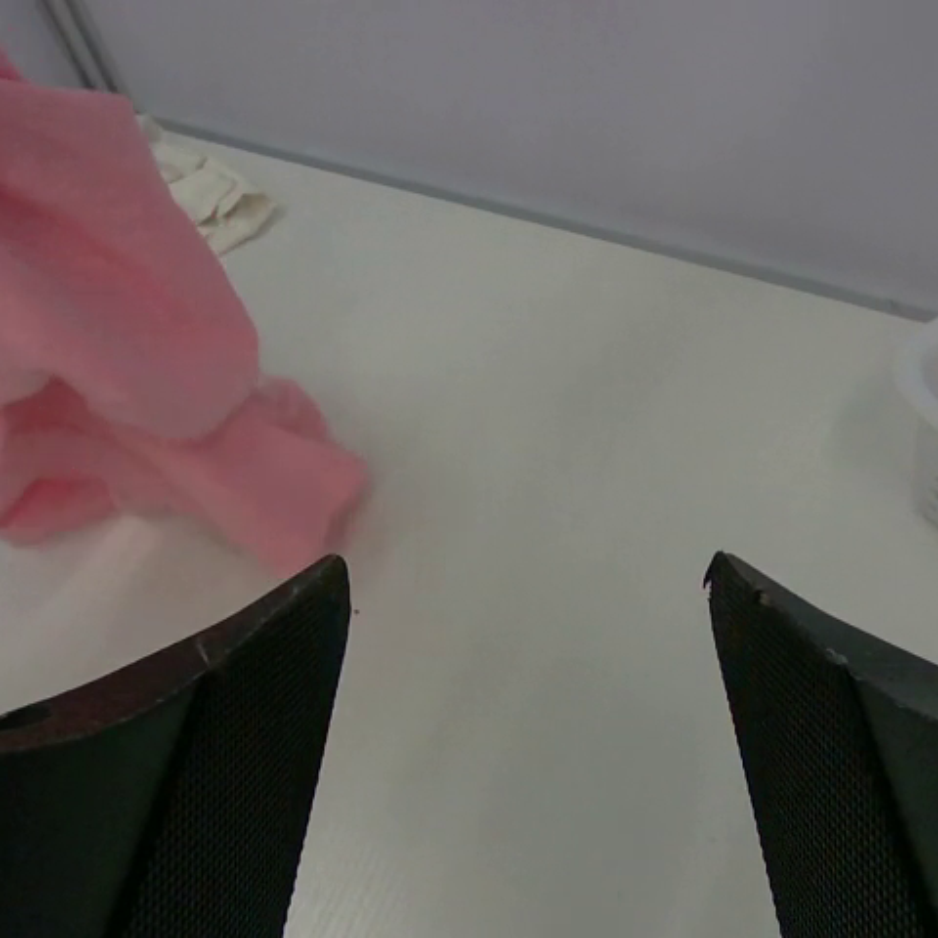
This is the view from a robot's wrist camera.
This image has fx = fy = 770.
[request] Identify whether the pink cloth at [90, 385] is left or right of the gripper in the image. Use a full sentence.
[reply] Aligning the TCP with the pink cloth at [90, 385] requires a shift to the left.
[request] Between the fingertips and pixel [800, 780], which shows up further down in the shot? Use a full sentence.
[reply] In the shot, pixel [800, 780] appears further down.
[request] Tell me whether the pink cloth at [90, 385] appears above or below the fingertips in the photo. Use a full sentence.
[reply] The pink cloth at [90, 385] appears above the fingertips in the photo.
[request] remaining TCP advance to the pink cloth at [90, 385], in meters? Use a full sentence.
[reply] For the fingertips to be even with the pink cloth at [90, 385], the arm must advance 0.150 meters.
